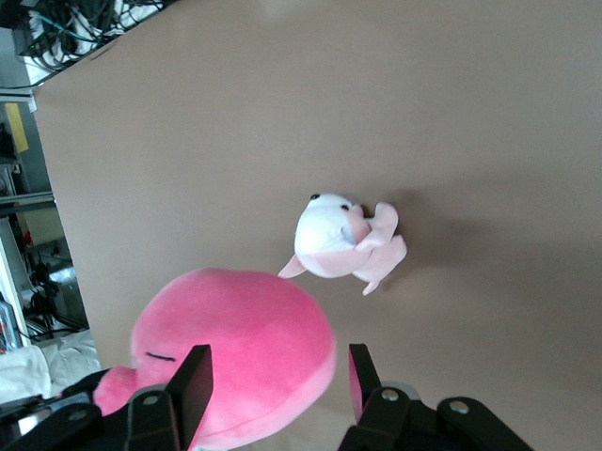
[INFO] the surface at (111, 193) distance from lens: 108.0 cm
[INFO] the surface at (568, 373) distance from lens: 47.2 cm
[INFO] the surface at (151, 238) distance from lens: 100.3 cm
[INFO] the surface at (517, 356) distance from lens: 50.3 cm
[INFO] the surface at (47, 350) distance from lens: 162.2 cm
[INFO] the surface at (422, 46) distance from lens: 48.5 cm
